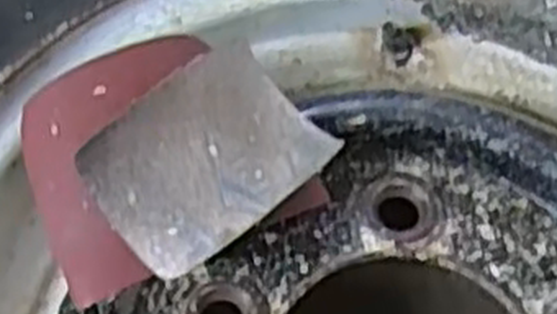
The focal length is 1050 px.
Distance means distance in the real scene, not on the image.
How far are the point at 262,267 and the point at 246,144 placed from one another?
2.19 inches

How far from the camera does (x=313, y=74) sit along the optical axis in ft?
1.810

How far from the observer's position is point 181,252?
43.8 centimetres

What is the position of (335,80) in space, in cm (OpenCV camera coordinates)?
(2.9, -4.0, 55.4)

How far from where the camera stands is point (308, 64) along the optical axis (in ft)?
1.812

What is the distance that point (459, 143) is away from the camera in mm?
494

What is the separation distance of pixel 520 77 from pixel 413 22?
62 millimetres

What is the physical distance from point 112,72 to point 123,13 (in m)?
0.051

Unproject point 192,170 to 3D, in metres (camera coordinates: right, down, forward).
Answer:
(-0.038, 0.006, 0.458)

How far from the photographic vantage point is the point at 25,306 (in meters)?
0.478

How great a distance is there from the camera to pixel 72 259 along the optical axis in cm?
44.8

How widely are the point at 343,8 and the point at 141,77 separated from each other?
12.0 centimetres

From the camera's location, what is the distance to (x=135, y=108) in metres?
0.447

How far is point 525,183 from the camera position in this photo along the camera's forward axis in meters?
0.494

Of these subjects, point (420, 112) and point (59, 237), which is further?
point (420, 112)

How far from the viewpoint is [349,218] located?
19.11 inches

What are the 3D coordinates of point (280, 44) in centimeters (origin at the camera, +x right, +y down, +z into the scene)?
(0.1, -5.9, 55.5)

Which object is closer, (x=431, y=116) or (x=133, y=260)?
(x=133, y=260)

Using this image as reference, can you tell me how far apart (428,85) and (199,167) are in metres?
0.152

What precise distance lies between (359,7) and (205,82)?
0.110 metres
